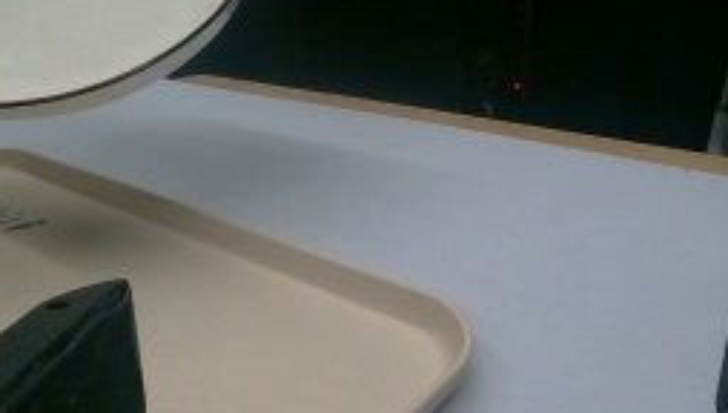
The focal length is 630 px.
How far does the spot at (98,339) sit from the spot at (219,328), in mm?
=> about 158 mm
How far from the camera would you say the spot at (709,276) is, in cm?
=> about 25.5 cm
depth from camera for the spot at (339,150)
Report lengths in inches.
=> about 16.7 in
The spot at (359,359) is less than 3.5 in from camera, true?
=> no
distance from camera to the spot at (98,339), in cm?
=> about 7.6 cm
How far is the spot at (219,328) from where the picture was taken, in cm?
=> about 23.1 cm
